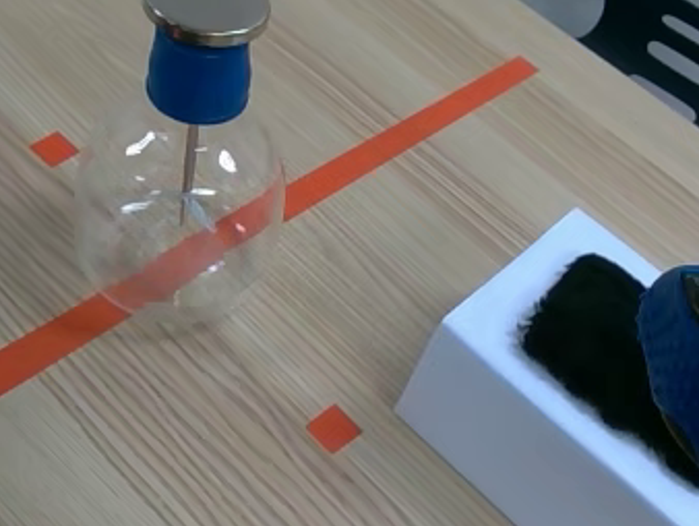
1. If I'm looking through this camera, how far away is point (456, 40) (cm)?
59.1
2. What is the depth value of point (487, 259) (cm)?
46.3
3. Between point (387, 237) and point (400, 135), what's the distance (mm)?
87
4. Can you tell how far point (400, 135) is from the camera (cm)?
51.2
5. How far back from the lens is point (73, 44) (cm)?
49.7
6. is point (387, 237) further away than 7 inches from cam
Yep
